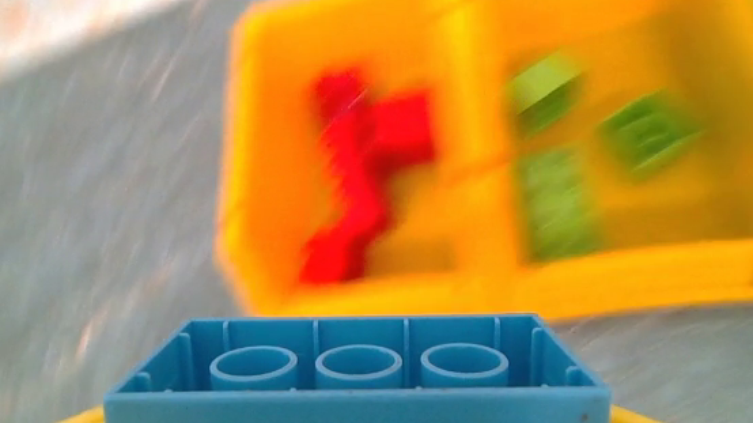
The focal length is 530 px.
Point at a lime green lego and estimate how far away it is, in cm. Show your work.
Position in the image: (544, 87)
Endpoints: (515, 112), (576, 71)
Size in the image = √((576 − 515)² + (112 − 71)²) = 73 px
Physical size ≈ 3.6 cm
Distance = focal length × physical size / size in the image = 530 × 3.6 / 73 = 26.1 cm
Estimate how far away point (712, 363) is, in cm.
23.8
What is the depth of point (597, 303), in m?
0.231
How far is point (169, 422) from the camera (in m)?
0.056
